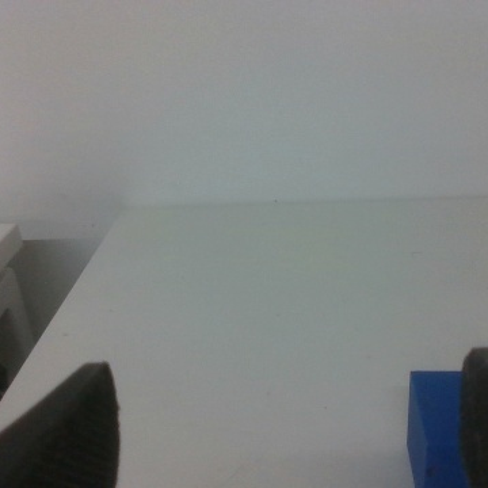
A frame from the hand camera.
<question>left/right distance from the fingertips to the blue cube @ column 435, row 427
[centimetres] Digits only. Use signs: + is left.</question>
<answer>-6.8</answer>
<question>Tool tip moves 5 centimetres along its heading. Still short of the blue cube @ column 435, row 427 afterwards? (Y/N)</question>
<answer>Y</answer>
